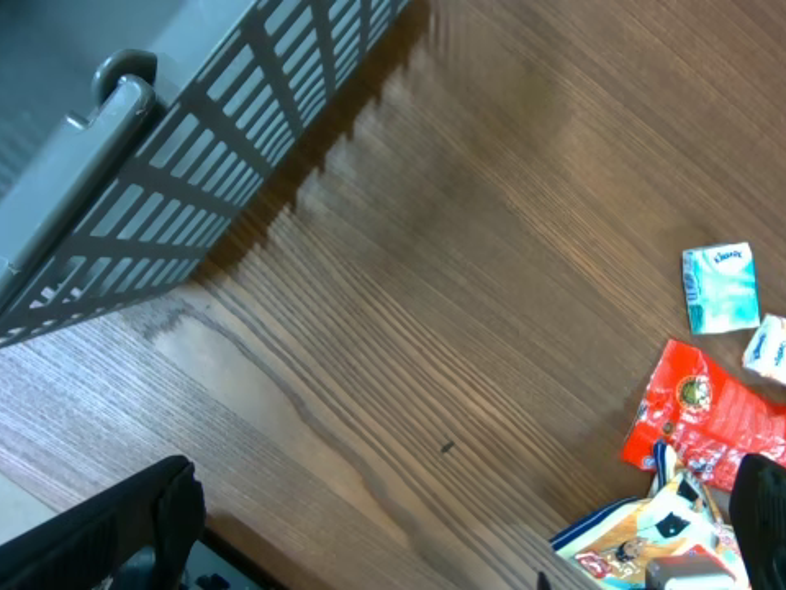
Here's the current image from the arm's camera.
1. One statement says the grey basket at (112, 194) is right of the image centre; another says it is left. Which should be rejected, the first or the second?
The first.
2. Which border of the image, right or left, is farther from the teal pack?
Left.
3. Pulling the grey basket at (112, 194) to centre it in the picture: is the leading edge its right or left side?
Right.
